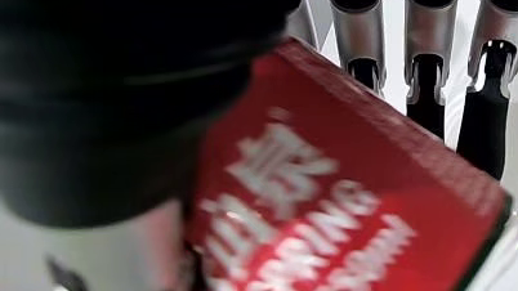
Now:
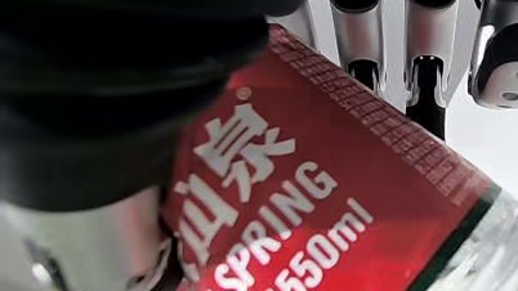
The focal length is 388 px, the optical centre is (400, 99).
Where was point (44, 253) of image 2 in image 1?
on the gripper
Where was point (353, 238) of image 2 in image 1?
moved
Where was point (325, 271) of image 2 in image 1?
moved
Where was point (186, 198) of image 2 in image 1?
moved
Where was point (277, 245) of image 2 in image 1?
moved
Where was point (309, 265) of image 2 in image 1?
moved
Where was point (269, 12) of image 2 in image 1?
on the gripper
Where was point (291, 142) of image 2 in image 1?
moved
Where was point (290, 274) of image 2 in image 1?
moved
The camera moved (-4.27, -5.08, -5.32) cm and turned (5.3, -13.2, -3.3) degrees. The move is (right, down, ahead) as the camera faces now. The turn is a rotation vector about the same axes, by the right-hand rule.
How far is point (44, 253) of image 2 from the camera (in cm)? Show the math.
Same point in image 1: it moves with the camera, so can't triangulate
Depth ≈ 6.4 cm
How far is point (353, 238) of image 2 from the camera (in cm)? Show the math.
Same point in image 1: it moved, so can't triangulate
Depth ≈ 6.5 cm
